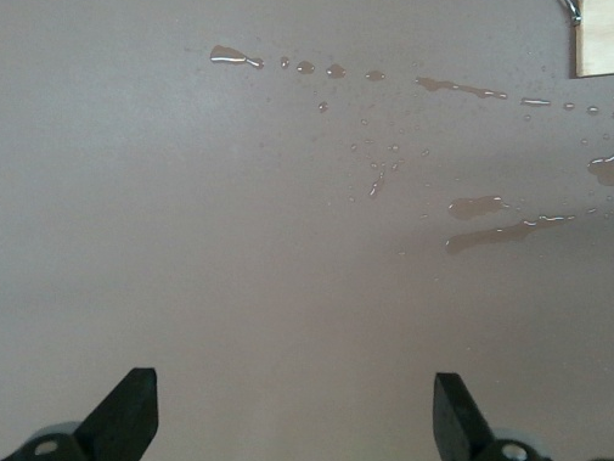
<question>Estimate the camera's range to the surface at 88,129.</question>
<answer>59.0 cm.</answer>
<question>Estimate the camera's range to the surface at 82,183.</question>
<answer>60.7 cm.</answer>
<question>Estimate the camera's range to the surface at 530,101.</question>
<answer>55.0 cm.</answer>
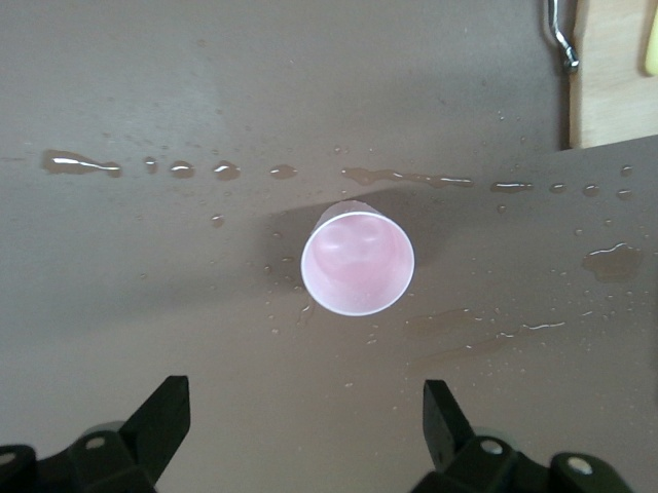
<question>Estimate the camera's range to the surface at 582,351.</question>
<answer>40.2 cm.</answer>
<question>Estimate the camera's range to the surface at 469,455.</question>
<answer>10.4 cm.</answer>
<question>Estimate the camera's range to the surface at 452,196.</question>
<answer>34.4 cm.</answer>
